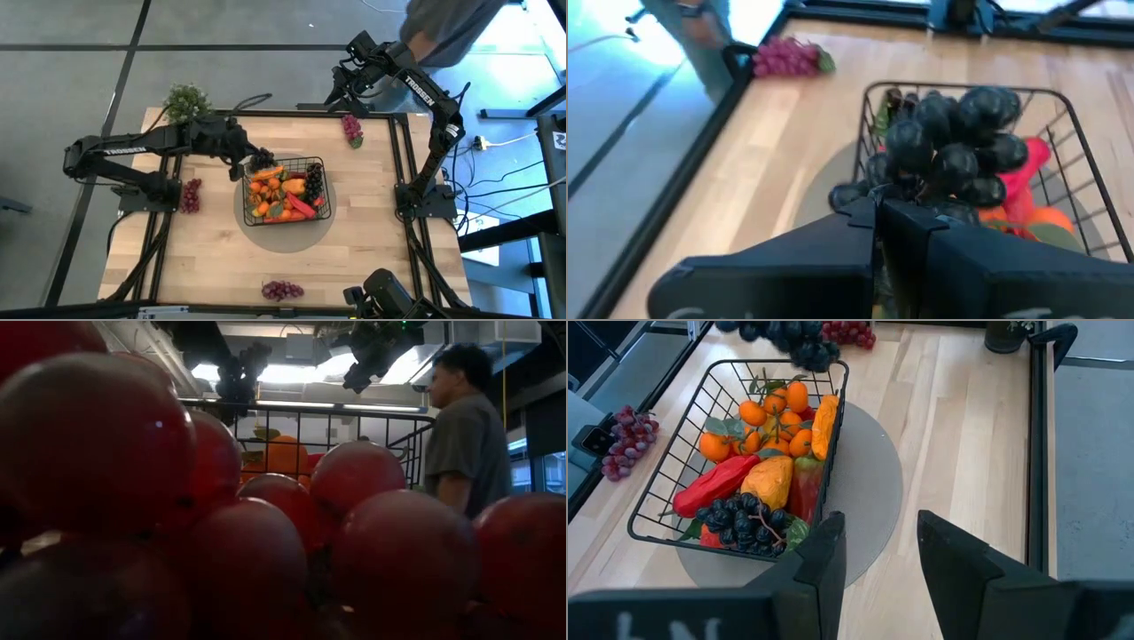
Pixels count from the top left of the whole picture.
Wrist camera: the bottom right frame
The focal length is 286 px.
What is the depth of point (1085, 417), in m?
1.365
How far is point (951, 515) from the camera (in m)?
0.409
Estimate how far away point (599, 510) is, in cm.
49.4
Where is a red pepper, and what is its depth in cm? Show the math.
Pixel: (714, 485)
Opposite edges: (676, 513), (757, 456)
Apparent size = √((757 − 676)² + (513 − 456)²) = 99 px
Real size ≈ 12.7 cm
Distance = focal length × real size ÷ apparent size = 286 × 12.7 ÷ 99 = 36.7 cm
